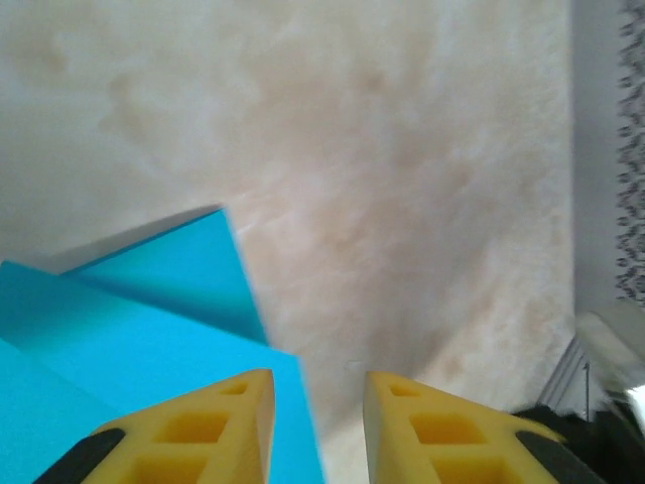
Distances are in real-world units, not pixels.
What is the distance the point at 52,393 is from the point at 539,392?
19.76 inches

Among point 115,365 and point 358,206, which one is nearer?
point 115,365

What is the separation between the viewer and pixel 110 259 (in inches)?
4.87

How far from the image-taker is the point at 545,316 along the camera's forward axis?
457mm

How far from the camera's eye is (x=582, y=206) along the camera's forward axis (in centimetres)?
54.5

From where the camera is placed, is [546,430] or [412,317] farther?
[412,317]

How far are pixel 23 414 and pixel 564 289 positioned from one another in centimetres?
56.5

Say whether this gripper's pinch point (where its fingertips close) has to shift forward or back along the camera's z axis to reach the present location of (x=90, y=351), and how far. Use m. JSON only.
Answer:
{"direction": "forward", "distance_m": 0.026}

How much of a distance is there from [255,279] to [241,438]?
0.345 ft

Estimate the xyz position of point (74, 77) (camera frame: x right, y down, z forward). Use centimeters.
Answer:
(-7.1, -4.9, 11.5)

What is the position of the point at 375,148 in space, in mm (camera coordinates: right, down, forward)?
(32, -52, 215)

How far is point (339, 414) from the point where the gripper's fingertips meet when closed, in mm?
129

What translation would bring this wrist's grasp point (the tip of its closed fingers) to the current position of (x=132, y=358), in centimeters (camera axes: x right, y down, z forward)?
(-6.0, 0.2, 3.4)

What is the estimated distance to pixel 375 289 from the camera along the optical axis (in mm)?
224

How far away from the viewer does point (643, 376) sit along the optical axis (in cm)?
12.6

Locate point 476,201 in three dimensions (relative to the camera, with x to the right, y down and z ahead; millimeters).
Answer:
(124, -34, 307)

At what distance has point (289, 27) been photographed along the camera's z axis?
6.64 inches

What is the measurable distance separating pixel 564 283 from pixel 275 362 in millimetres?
474

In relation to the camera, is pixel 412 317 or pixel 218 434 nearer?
pixel 218 434

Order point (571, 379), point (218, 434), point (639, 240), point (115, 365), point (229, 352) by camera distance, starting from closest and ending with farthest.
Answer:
point (218, 434), point (115, 365), point (229, 352), point (639, 240), point (571, 379)

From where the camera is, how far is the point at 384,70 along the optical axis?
21.6 centimetres

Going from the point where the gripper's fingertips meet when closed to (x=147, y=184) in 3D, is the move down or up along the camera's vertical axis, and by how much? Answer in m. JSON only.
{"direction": "up", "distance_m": 0.055}

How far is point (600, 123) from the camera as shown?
1.673 ft

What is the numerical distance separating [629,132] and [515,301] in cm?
30.2

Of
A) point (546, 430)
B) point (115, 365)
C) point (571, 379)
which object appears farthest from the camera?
point (571, 379)

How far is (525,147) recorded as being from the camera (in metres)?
0.373

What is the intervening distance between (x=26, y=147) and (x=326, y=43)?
5.20 inches
